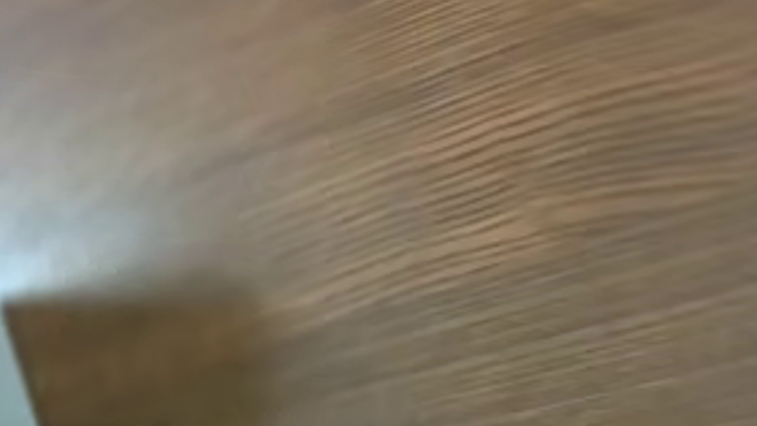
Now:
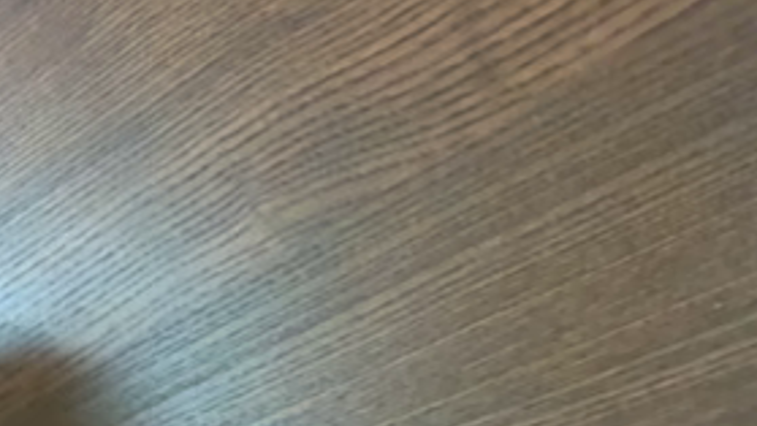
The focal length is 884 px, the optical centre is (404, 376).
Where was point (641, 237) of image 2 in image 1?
out of view
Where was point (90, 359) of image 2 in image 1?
[298, 325]
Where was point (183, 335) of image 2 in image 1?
[412, 317]
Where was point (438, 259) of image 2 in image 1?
[715, 289]
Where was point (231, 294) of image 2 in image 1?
[478, 285]
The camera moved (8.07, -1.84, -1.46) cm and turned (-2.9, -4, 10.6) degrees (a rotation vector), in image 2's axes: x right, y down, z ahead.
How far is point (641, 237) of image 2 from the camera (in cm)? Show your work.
Same point in image 1: out of view, so can't triangulate
Depth by eye ≈ 22.0 cm
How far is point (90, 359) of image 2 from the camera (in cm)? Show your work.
Same point in image 1: (298, 325)
Lens distortion: small
Corrected for the turn = (298, 325) rotated by (2.9, 4, -10.6) degrees = (348, 295)
Shift in x = 348 − 90 = 258 px
Pixels from centre = 348 − 404 = -56 px
Depth = (focal length × move right − pixels from centre × move ahead) ÷ shift = (884 × 8.07 − (-56) × (-1.46)) ÷ 258 = (7133.88 − 81.76) ÷ 258 = 7052.12 ÷ 258 = 27.3 cm
